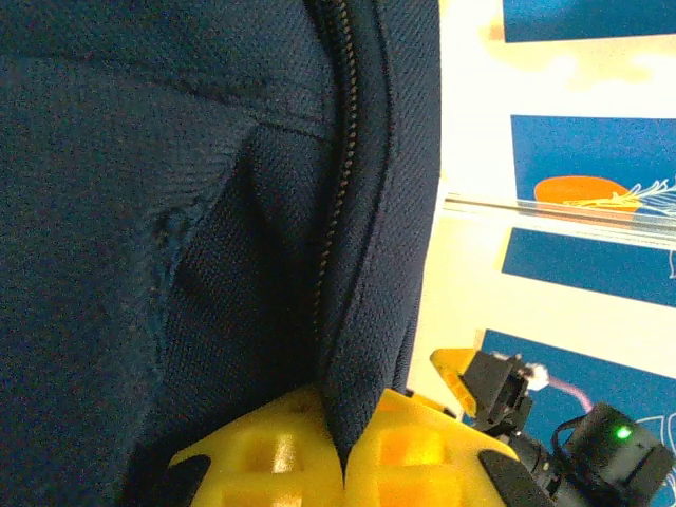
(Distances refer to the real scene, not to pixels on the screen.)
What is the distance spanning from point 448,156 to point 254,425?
71.5cm

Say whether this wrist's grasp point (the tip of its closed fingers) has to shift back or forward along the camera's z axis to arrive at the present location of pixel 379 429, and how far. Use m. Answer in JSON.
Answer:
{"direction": "back", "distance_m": 0.023}

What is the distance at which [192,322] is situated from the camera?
2.83 inches

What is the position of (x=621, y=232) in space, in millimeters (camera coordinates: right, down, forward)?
(492, -35, 715)

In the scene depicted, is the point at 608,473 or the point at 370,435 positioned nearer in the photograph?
the point at 370,435

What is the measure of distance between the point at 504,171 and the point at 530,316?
262mm

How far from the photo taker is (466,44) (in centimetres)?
49.2

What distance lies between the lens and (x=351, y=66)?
0.065 metres

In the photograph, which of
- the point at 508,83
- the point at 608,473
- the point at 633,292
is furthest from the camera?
the point at 633,292

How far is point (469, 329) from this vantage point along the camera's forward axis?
2.535ft

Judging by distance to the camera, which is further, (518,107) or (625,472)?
(518,107)

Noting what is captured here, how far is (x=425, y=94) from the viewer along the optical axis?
0.217ft

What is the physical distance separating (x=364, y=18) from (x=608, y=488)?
1.445 ft

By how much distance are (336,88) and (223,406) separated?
0.061 metres

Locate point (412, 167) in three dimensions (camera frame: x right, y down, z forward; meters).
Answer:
(0.012, -0.014, 0.067)

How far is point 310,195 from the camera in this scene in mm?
68

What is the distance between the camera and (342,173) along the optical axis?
0.219 ft

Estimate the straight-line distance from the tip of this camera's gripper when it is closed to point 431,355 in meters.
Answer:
0.305

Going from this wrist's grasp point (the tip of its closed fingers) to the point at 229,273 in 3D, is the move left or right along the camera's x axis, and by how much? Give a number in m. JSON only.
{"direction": "left", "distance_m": 0.021}

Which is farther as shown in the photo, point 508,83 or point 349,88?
point 508,83

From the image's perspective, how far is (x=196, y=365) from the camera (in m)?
0.074

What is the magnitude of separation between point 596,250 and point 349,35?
81.8 cm

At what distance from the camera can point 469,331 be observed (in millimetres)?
771

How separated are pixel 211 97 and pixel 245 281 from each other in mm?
31

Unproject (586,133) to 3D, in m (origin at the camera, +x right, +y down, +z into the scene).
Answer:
(0.338, -0.163, 0.561)

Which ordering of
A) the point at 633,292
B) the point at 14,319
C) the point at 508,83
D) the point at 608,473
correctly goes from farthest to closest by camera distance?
the point at 633,292
the point at 508,83
the point at 608,473
the point at 14,319

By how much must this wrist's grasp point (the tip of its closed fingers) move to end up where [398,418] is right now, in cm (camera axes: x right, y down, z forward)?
(0.9, -0.5, -2.0)
